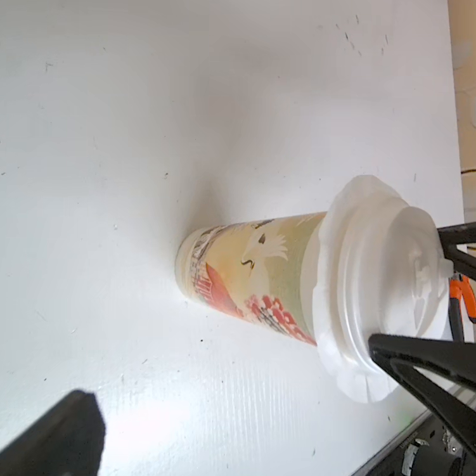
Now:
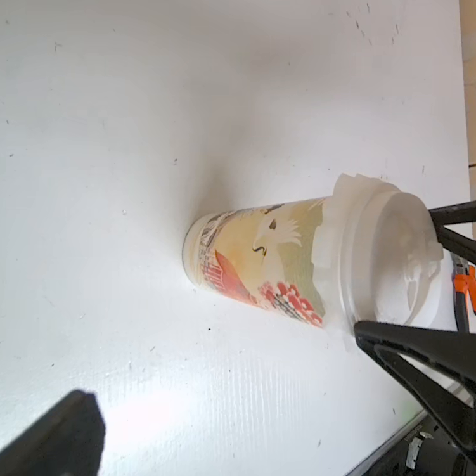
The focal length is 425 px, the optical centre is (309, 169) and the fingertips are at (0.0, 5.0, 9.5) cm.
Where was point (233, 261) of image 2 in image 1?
[222, 274]
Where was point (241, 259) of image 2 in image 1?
[230, 272]
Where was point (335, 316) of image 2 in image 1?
[326, 329]
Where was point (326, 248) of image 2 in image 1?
[321, 263]
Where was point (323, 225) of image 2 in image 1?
[316, 240]
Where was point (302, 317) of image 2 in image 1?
[285, 331]
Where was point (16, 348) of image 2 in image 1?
[8, 363]
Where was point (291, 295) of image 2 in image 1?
[275, 309]
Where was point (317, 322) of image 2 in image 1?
[300, 336]
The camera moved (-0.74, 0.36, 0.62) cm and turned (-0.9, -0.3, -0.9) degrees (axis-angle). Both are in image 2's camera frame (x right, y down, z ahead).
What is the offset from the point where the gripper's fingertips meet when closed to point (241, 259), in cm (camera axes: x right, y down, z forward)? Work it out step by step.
Same point in image 1: (230, 272)
Lens distortion: small
Corrected for the turn = (230, 272) rotated by (0.9, 0.3, 0.9) degrees = (231, 264)
Shift in x = 231 − 241 = -10 px
Pixels from centre = 231 − 309 = -78 px
Depth = (focal length × move right − pixels from centre × move ahead) / shift = (425 × (-0.74) − (-78) × 0.62) / (-10) = (-314.5 − (-48.36)) / (-10) = -266.14 / (-10) = 26.6 cm
Right of the camera ≈ -4.2 cm
Down from the camera ≈ 5.3 cm
From the fingertips = (right, down, depth) − fingertips = (-4.2, 5.3, 26.6) − (0.0, 5.0, 9.5) = (-4.2, 0.3, 17.1) cm
Between the fingers? no
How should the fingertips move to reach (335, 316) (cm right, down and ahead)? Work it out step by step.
Same point in image 1: (326, 329)
Lens distortion: small
Corrected for the turn = (326, 329) rotated by (0.9, 0.3, 0.9) degrees = (326, 322)
Shift in x = 326 − 335 = -9 px, too small to triangulate
Depth ≈ 22.6 cm
Right of the camera ≈ 1.4 cm
Down from the camera ≈ 7.3 cm
From the fingertips = (right, down, depth) − fingertips = (1.4, 7.3, 22.6) − (0.0, 5.0, 9.5) = (1.4, 2.3, 13.1) cm
Between the fingers? no
